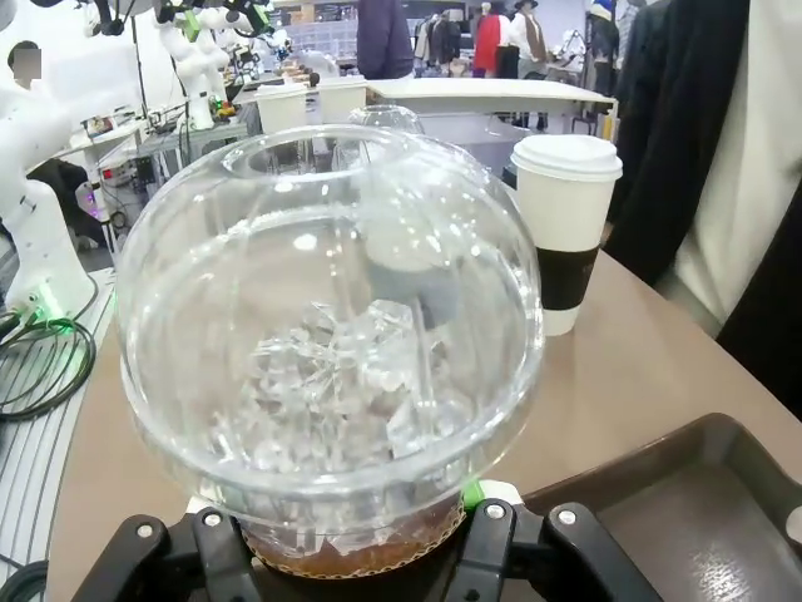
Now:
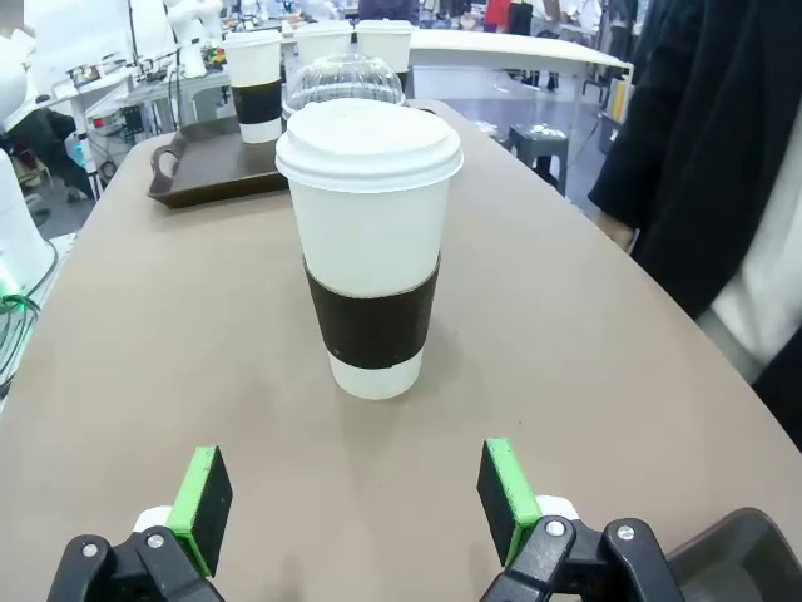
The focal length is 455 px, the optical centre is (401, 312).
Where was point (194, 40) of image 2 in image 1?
[202, 94]
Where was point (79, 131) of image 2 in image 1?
[91, 181]
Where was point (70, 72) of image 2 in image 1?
[84, 122]
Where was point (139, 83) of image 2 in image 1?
[149, 135]
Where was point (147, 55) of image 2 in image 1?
[154, 108]
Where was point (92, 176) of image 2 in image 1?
[105, 224]
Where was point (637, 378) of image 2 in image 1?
[618, 340]
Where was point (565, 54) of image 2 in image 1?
[554, 94]
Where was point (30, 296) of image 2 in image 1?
[76, 321]
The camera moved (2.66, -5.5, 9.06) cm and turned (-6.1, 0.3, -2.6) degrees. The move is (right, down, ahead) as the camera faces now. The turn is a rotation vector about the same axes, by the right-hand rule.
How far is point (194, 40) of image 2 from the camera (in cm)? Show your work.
Same point in image 1: (202, 94)
Lens distortion: too large to triangulate
Estimated depth ≈ 182.0 cm
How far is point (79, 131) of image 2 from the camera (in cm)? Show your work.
Same point in image 1: (91, 181)
Lens distortion: too large to triangulate
Estimated depth ≈ 178.9 cm
